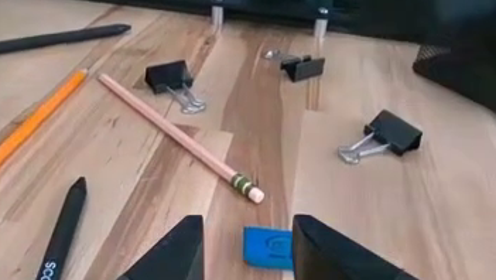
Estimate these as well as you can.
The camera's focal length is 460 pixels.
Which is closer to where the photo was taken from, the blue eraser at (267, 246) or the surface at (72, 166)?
the blue eraser at (267, 246)
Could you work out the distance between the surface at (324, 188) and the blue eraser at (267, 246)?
around 2.6 in
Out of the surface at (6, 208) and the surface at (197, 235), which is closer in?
the surface at (197, 235)
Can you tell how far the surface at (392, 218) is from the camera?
around 10.0 in
